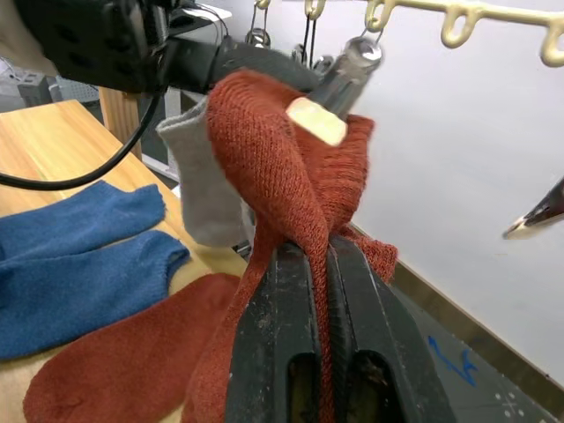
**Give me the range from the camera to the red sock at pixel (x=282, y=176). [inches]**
3.6

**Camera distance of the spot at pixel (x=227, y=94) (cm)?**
10.0

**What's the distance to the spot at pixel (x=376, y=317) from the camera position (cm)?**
6.5

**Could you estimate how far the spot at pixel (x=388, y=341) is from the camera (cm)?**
6.1

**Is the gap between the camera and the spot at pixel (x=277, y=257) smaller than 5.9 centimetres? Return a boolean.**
false

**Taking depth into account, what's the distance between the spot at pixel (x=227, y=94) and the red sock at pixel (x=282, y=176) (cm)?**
3.1

